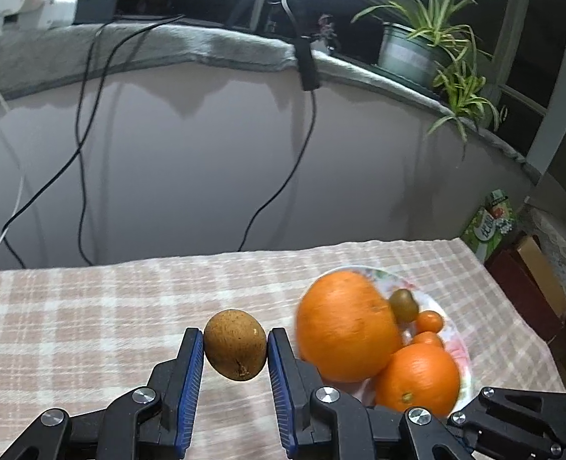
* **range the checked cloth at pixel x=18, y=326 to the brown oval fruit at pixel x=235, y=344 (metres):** 0.19
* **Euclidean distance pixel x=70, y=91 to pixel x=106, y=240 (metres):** 0.23
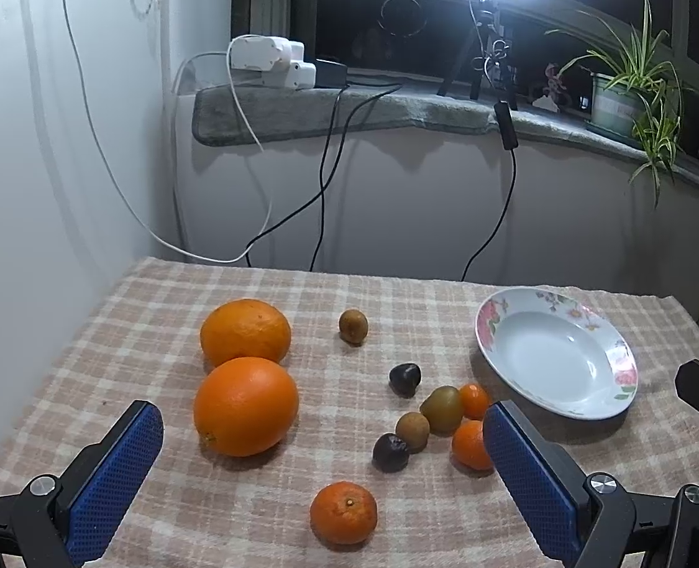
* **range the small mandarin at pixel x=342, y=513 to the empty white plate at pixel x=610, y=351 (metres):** 0.31
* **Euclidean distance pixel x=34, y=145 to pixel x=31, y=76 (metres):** 0.06
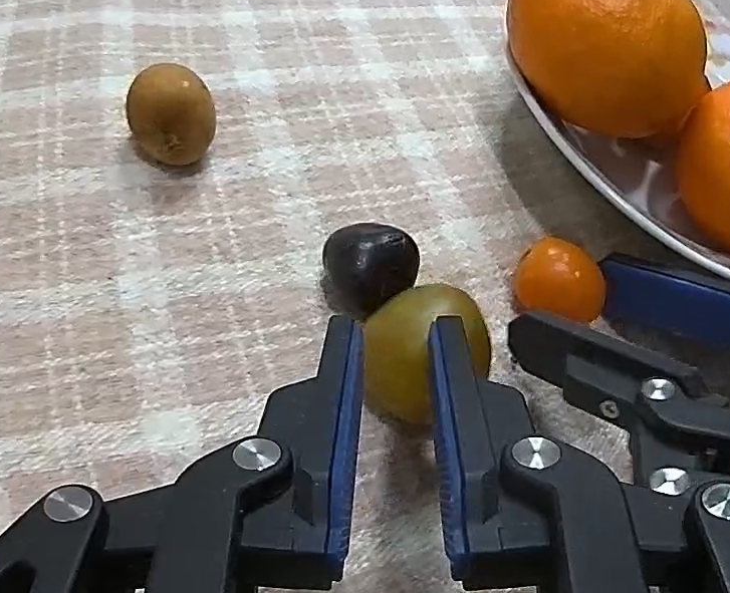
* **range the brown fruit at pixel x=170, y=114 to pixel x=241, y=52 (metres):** 0.06
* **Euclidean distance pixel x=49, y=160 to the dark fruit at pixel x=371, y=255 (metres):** 0.10
